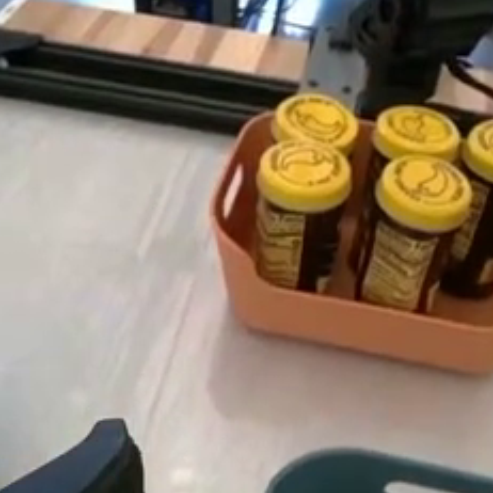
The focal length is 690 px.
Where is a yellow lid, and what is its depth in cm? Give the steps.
Position in the image: (423, 184)
Edge pixels: (381, 179), (468, 208)
Apparent size = sqrt((468 - 381)**2 + (208 - 179)**2) = 92 px
Actual size ~ 4.7 cm
Depth = focal length * actual size / apparent size = 690 * 4.7 / 92 = 35.2 cm
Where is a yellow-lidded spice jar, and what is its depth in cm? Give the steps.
Position in the image: (304, 169)
Edge pixels: (290, 286), (308, 142)
Apparent size = sqrt((308 - 290)**2 + (286 - 142)**2) = 145 px
Actual size ~ 8.2 cm
Depth = focal length * actual size / apparent size = 690 * 8.2 / 145 = 39.0 cm
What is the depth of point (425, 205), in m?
0.35
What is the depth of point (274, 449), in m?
0.38
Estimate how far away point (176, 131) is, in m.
0.57
